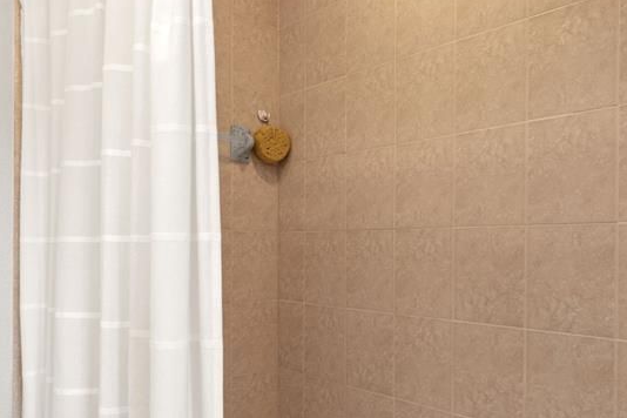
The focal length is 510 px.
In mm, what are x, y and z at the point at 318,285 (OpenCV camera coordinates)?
(23, 266, 1714)

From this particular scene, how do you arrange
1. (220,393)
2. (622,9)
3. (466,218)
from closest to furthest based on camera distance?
(220,393)
(622,9)
(466,218)

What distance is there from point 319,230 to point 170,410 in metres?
1.06

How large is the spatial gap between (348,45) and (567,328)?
42.7 inches

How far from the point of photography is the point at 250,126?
184cm

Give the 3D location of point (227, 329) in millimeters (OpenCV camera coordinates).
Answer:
(-287, 413, 1723)

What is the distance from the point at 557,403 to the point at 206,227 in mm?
889

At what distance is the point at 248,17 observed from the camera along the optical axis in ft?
6.12

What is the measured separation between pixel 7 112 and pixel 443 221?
1.09 meters

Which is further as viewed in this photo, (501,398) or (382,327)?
(382,327)

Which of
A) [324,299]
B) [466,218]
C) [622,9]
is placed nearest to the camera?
[622,9]

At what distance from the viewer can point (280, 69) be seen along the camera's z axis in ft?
6.31

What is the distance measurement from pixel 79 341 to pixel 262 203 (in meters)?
0.99

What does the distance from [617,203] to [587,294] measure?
0.21 m

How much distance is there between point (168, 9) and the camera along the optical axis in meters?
0.82

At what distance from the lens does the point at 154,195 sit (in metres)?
0.77

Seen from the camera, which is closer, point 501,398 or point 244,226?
point 501,398

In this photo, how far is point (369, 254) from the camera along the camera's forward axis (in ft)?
5.11

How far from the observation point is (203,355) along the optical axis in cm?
76

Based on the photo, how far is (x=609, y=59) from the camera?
109cm

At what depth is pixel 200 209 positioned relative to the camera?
2.57 ft

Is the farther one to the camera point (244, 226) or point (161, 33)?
point (244, 226)

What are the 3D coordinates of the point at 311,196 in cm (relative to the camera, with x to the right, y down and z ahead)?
(0, -4, 177)
